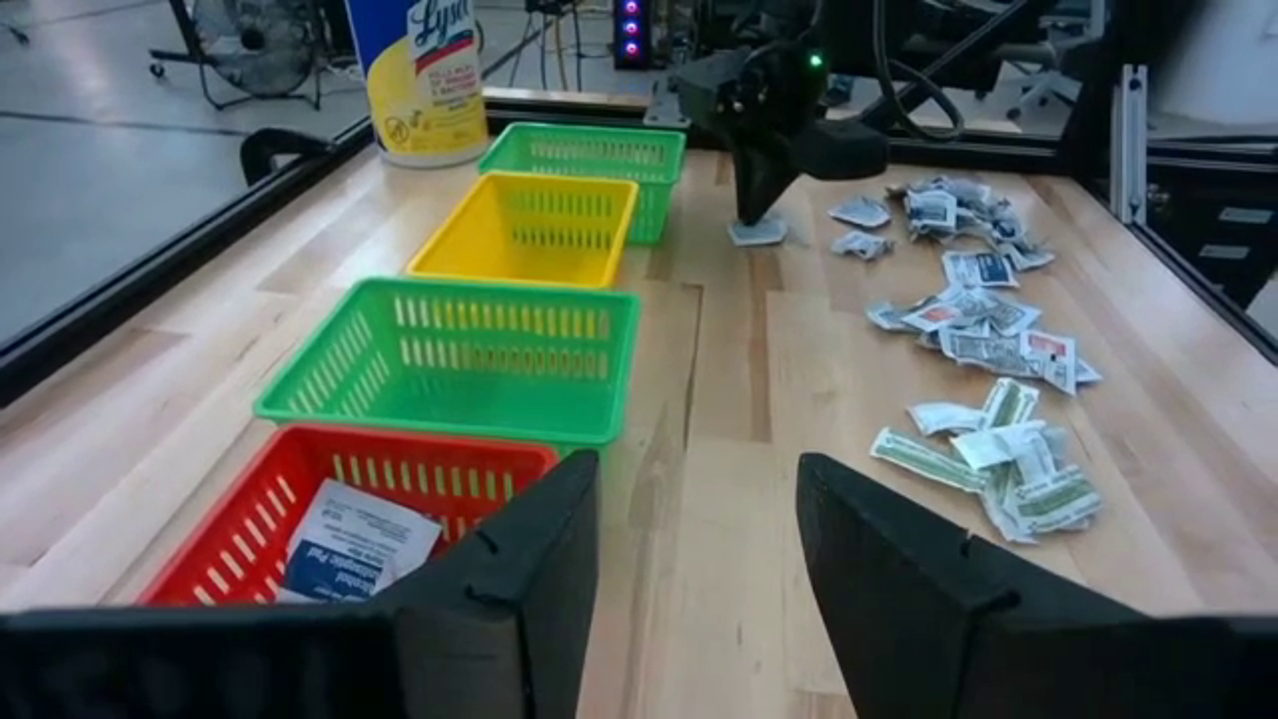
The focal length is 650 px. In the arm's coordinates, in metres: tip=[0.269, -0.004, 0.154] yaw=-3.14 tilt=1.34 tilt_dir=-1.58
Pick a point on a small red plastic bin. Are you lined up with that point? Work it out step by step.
Small red plastic bin: at (446, 476)
Spot straight below the gripper: below the picture
Gap right in the picture ≈ -0.085 m
Gap up in the picture ≈ 0.110 m
Picture right, in the arm's axes = (cos(yaw), sin(yaw)) = (cos(-3.14), sin(-3.14)) = (-1.000, -0.002)
Picture up, in the arm's axes = (-sin(yaw), cos(yaw)) = (0.002, -1.000)
Move = gap right × picture right + gap up × picture up = -0.085 × (-1.000, -0.002) + 0.110 × (0.002, -1.000) = (0.085, -0.110) m
Target = tip + move = (0.269, -0.004) + (0.085, -0.110) = (0.354, -0.114) m
Distance to move = √(0.085² + (-0.110)²) = 0.139 m
Lined up (within 0.02 m)? 0.139 ≥ 0.02, so no
